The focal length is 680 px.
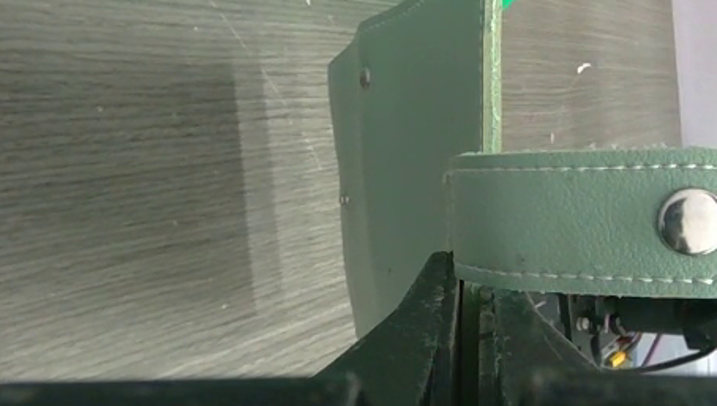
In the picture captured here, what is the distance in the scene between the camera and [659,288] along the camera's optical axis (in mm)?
95

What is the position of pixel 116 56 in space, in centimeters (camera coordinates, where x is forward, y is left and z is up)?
(25.3, 8.2, 5.1)

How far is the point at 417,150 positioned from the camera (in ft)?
0.54

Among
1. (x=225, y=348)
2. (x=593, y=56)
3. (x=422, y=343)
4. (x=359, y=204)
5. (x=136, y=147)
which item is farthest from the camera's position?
(x=593, y=56)

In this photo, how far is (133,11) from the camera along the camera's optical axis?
0.26 meters

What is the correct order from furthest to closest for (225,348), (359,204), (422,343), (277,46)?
(277,46) > (225,348) > (359,204) > (422,343)

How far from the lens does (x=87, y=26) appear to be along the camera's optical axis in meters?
0.25

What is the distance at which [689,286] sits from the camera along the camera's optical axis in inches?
3.69

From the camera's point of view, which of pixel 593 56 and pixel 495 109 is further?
pixel 593 56

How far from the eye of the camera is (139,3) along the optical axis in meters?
0.26

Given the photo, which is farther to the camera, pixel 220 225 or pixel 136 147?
pixel 220 225

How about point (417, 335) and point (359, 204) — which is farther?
point (359, 204)

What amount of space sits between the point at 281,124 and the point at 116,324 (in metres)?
0.11

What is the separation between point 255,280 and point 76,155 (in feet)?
0.28

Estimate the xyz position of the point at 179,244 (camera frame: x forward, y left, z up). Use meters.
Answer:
(0.269, 0.065, -0.015)

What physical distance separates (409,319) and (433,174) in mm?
60

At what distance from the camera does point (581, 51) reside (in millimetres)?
546

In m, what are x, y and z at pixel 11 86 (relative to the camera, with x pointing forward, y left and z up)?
(0.228, 0.104, 0.036)

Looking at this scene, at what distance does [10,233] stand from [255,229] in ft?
0.30

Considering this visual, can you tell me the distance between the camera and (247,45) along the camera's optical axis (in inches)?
11.58

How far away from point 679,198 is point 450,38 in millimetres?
63

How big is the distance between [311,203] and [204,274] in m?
0.06

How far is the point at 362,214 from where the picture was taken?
8.72 inches
